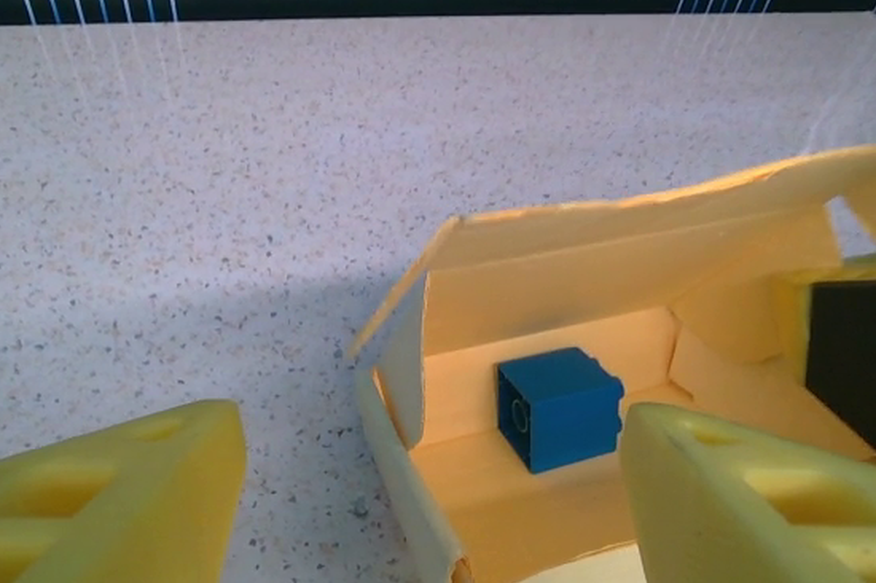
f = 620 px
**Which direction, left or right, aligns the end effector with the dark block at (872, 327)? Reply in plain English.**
Relative to the end effector, the dark block at (872, 327) falls on the right.

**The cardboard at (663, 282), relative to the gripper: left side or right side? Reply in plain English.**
From the hand's current position, the cardboard at (663, 282) is to the right.

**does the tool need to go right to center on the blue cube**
yes

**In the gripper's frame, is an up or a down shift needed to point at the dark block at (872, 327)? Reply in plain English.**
In the gripper frame, the vertical direction toward the dark block at (872, 327) is down.

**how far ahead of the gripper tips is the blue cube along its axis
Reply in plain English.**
For the fingertips to be even with the blue cube, the arm must advance 10.9 centimetres.

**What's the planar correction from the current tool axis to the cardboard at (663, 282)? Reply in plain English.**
The sideways and vertical offset from the gripper's axis to the cardboard at (663, 282) is 8.8 centimetres right and 6.0 centimetres down.

